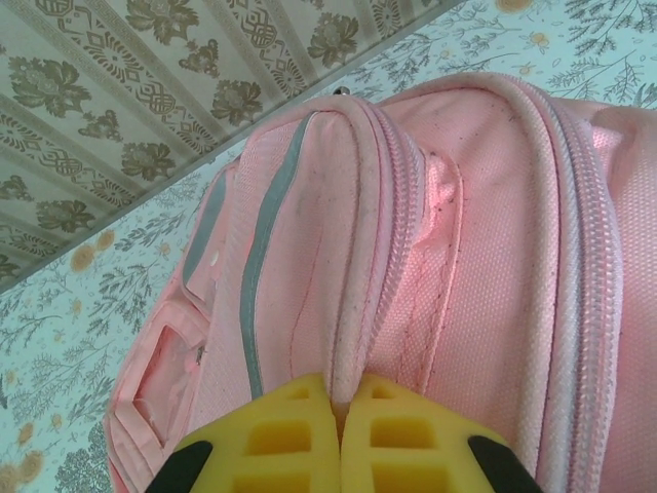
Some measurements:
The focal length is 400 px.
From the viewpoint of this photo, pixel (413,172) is 4 in away.
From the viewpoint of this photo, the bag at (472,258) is 4 in away.
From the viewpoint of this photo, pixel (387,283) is 4 in away.
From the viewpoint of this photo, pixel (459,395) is 4 in away.
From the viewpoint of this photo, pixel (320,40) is 19 in away.
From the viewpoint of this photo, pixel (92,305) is 19 in away.
